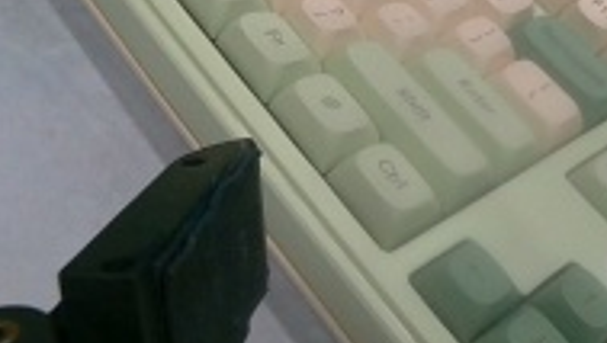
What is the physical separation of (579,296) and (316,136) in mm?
70

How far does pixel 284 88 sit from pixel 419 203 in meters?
0.04

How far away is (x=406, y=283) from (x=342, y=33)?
0.226ft

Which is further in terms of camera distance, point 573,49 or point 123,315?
point 573,49

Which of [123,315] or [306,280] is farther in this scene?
[306,280]

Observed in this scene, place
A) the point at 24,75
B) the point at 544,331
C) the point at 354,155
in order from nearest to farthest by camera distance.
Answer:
the point at 544,331, the point at 354,155, the point at 24,75

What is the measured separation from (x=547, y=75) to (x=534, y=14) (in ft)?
0.08

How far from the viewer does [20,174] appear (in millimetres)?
170

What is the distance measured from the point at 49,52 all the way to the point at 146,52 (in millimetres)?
26

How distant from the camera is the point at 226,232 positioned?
8.8cm

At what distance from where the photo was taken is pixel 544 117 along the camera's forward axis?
0.583ft

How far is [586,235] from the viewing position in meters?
0.16

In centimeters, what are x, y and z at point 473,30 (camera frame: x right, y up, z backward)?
(4.8, 4.0, -19.4)

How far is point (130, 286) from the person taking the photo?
6.9 cm

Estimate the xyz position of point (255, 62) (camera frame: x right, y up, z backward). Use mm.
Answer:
(-11, 26, -173)

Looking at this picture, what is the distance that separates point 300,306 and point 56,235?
5.4 centimetres

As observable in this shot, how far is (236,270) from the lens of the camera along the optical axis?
9.1cm

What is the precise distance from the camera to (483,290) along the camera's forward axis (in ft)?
0.47

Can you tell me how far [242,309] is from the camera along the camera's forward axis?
0.09 meters

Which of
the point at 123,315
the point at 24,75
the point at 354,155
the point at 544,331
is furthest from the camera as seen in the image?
the point at 24,75

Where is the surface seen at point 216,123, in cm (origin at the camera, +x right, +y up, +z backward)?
(-1.9, 1.1, -17.0)

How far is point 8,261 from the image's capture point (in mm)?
157
